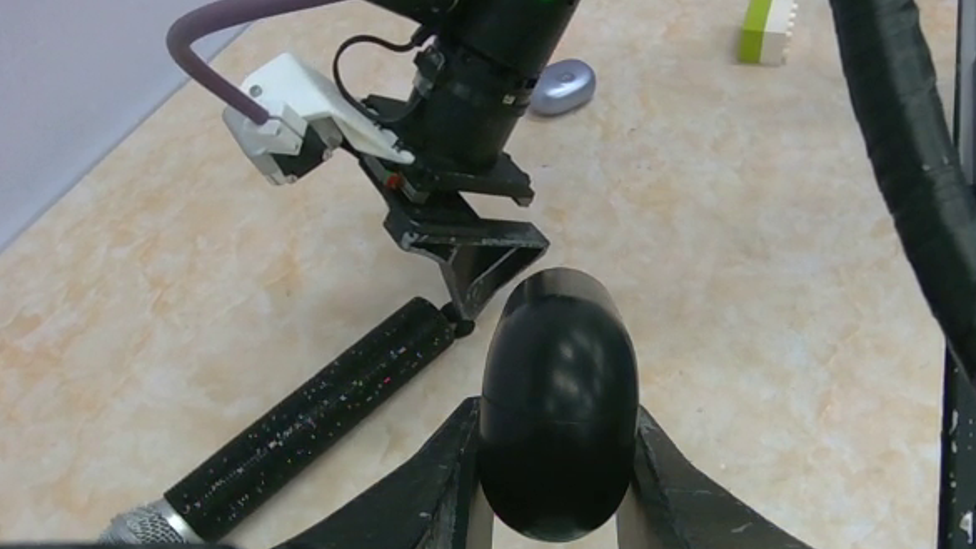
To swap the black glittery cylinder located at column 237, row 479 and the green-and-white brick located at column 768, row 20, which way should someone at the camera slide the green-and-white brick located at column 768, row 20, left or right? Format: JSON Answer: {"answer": "left"}
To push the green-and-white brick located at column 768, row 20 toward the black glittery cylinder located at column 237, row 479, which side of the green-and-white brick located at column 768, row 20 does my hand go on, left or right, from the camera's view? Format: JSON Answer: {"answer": "right"}
